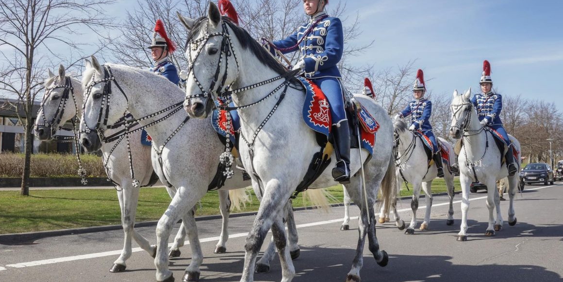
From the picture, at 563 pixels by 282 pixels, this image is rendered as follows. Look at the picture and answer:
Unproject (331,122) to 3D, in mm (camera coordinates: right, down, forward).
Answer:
(518, -193, 5015)

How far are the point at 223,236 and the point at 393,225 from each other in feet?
16.8

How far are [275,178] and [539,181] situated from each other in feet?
125

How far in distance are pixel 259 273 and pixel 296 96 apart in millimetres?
2645

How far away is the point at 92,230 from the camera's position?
9789mm

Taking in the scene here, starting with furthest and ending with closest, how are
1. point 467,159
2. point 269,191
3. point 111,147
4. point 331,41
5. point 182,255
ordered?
point 467,159, point 182,255, point 111,147, point 331,41, point 269,191

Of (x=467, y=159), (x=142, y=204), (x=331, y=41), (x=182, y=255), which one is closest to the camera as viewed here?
(x=331, y=41)

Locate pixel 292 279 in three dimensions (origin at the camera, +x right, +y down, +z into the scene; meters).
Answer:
(0.14, 1.71, 5.97)

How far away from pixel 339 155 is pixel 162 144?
203 cm

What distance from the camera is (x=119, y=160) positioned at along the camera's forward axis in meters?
6.30

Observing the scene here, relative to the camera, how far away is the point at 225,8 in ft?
17.6

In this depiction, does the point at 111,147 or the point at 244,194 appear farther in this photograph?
the point at 244,194

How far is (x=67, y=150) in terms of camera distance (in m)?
34.3

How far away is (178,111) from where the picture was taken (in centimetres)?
578

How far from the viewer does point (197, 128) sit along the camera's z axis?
577 cm

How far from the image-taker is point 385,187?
8.23 meters

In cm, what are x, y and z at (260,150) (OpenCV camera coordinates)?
(-19, 9, 449)

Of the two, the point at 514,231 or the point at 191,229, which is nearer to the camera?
the point at 191,229

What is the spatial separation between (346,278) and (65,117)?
4.52m

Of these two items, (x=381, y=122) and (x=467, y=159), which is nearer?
(x=381, y=122)

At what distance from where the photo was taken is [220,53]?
4334 mm

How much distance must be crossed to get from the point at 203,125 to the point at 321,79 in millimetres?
1530

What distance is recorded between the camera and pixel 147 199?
620 inches
